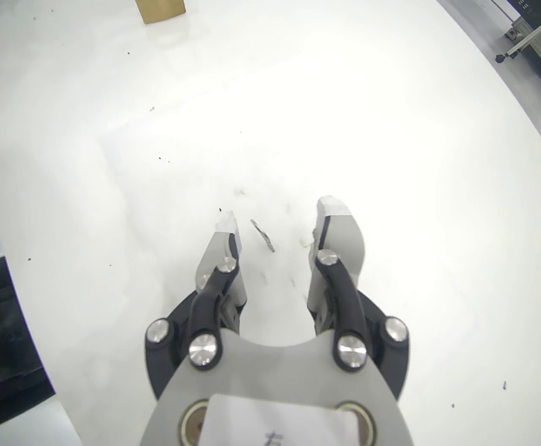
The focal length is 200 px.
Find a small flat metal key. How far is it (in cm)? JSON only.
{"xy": [263, 234], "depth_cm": 15.4}
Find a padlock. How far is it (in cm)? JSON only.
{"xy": [161, 10], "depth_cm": 18.6}
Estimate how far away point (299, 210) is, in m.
0.163
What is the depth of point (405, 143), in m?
0.192
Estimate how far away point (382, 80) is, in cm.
20.9
